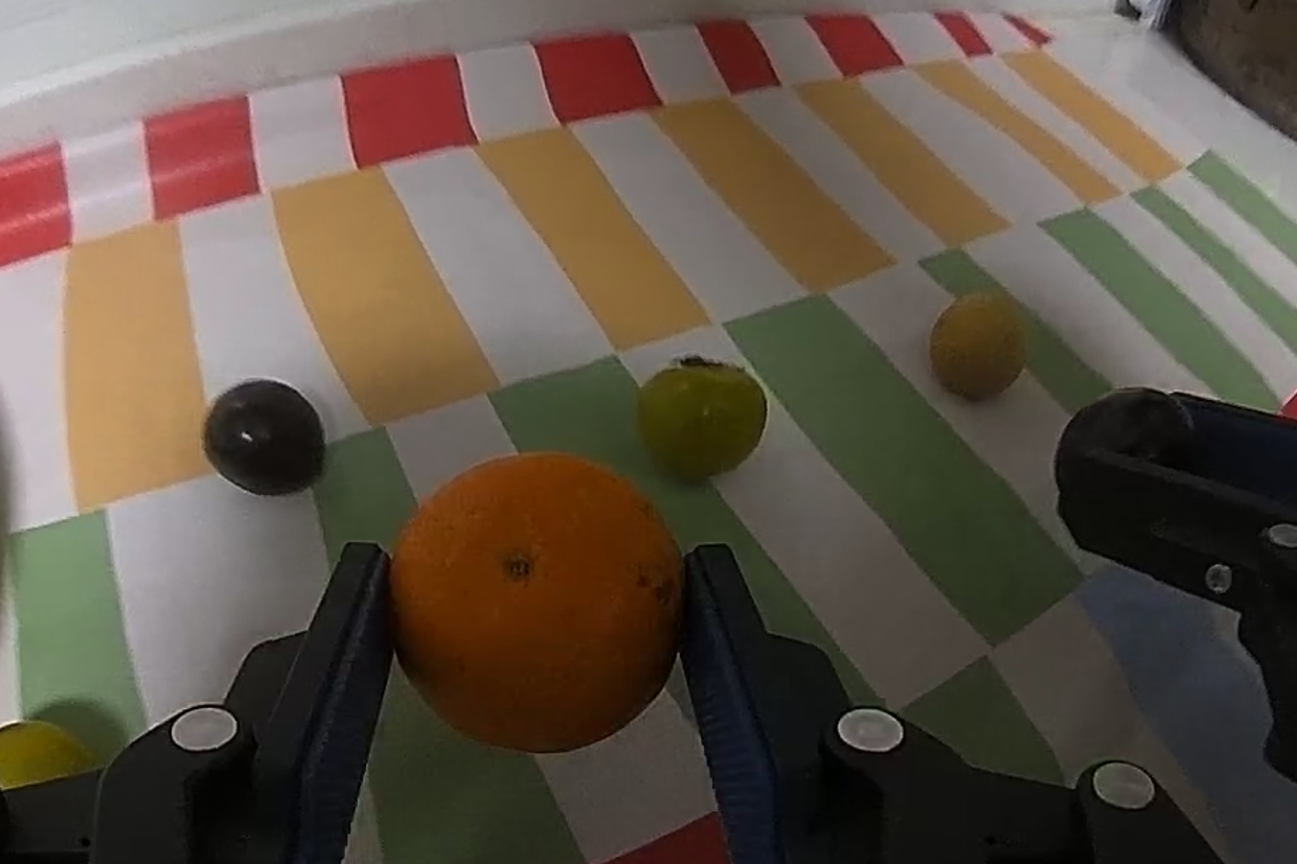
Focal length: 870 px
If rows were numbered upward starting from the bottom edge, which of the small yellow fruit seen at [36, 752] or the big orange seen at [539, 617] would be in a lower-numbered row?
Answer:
the small yellow fruit
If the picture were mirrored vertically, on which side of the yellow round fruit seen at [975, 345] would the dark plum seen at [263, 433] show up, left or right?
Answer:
left
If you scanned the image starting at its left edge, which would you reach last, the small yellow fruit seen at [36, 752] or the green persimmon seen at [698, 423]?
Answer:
the green persimmon
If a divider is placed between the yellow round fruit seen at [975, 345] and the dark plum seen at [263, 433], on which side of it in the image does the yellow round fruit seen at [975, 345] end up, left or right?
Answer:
right
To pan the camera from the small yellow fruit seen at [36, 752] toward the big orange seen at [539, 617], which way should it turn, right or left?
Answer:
right
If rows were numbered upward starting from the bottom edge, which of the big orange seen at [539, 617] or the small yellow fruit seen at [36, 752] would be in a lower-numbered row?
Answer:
the small yellow fruit
